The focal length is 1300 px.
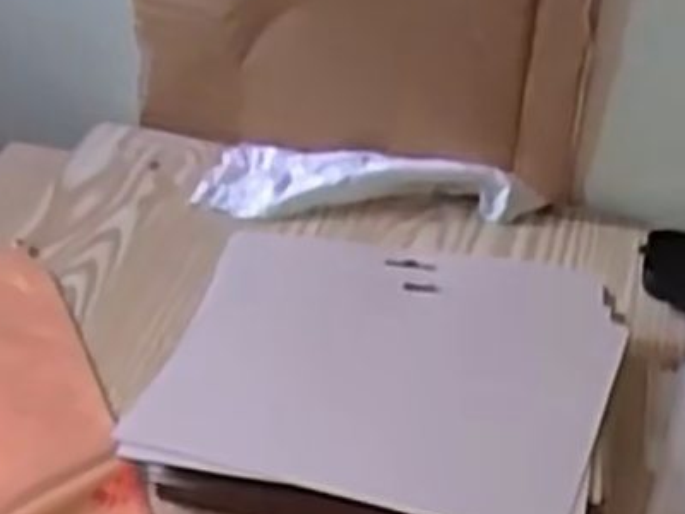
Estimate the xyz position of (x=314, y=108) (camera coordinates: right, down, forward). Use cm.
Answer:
(-1.8, -9.5, 83.8)

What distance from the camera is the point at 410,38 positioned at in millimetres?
793

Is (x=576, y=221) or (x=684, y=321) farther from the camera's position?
(x=576, y=221)

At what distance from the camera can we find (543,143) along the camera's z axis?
2.596 feet

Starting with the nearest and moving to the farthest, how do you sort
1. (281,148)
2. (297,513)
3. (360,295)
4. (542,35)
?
(297,513), (360,295), (542,35), (281,148)

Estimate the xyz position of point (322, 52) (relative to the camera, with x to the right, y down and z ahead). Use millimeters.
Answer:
(-12, -128, 817)

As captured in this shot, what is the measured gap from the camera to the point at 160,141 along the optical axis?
862mm

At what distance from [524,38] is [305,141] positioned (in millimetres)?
165

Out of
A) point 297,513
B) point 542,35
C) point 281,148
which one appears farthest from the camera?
point 281,148

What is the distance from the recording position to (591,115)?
2.567 ft

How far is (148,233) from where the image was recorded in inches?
30.30

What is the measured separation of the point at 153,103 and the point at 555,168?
26.8 centimetres

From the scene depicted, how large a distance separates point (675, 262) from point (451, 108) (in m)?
0.177

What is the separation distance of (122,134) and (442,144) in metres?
0.215

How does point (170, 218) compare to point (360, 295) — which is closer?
point (360, 295)

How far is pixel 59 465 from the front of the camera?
23.53 inches

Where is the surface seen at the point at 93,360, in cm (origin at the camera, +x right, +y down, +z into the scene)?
(-12.8, 5.3, 66.5)

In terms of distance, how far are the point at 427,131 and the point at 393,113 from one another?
0.96 inches

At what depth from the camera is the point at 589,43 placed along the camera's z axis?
0.756 metres

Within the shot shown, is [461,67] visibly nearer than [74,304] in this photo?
No

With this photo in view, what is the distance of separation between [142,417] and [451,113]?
12.92 inches

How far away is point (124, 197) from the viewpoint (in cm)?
80.2

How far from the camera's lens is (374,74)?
0.817 m
